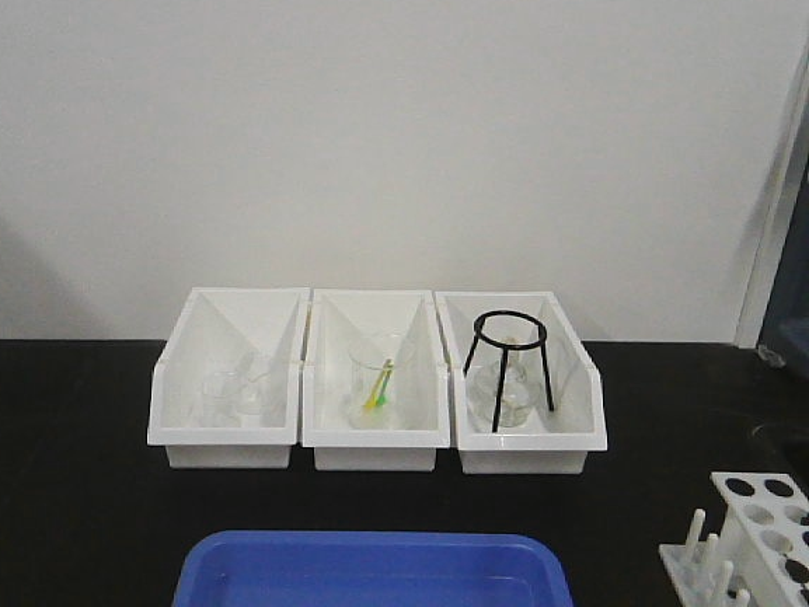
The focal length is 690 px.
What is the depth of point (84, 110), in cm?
87.2
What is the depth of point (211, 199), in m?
0.910
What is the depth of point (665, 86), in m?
0.855
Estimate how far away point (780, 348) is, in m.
0.921
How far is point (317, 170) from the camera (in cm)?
89.8
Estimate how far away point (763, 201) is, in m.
0.903
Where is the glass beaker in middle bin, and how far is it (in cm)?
(379, 396), 81.8 cm
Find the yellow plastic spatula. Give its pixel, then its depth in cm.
(370, 403), 82.8 cm
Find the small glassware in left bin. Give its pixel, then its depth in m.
(230, 398), 0.842 m
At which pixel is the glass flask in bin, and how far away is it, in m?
(519, 390), 0.856 m
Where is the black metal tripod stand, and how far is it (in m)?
(478, 337), 0.899 m
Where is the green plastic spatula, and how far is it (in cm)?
(382, 400), 82.6 cm
